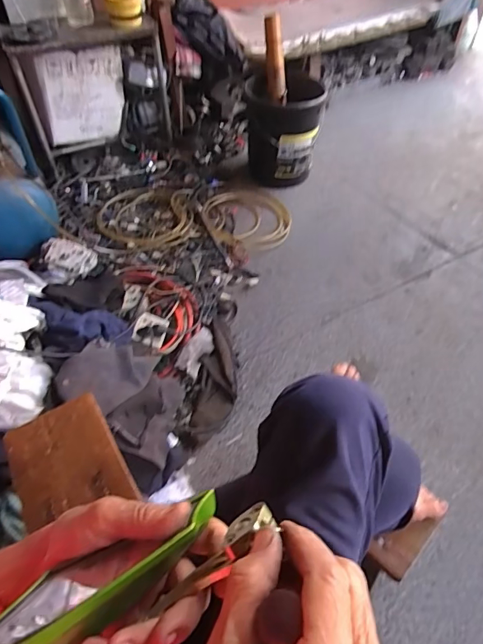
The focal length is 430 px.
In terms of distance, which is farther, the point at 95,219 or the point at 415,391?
the point at 95,219

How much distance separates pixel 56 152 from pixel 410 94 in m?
1.776

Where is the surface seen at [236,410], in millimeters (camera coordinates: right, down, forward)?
(-12, 229, 1122)

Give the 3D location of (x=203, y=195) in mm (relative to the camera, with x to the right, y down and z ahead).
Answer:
(-142, -474, 1623)

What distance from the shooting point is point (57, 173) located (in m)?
1.663

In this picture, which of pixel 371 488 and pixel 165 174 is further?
pixel 165 174

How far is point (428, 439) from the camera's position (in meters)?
1.080

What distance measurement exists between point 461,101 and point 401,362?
167.2 cm

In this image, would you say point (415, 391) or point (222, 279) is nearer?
point (415, 391)

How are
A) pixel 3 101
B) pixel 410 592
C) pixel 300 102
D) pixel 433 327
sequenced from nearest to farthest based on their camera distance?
pixel 410 592 < pixel 3 101 < pixel 433 327 < pixel 300 102

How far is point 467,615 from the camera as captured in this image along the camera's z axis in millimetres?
833

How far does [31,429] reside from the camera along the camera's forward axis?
664 millimetres

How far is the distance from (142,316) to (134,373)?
250mm

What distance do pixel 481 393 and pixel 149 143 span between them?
1499 millimetres

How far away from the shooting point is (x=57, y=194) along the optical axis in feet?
5.293

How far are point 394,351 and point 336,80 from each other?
1650mm

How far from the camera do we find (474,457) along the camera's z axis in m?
1.053

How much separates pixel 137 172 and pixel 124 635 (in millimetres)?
1706

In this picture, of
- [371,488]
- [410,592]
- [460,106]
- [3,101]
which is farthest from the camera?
[460,106]

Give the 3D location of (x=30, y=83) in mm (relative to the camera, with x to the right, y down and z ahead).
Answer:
(-697, -789, 1430)

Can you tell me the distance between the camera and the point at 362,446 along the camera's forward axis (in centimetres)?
36.9

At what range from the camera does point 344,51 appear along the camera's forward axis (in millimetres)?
2187

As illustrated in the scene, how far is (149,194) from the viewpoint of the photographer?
64.89 inches
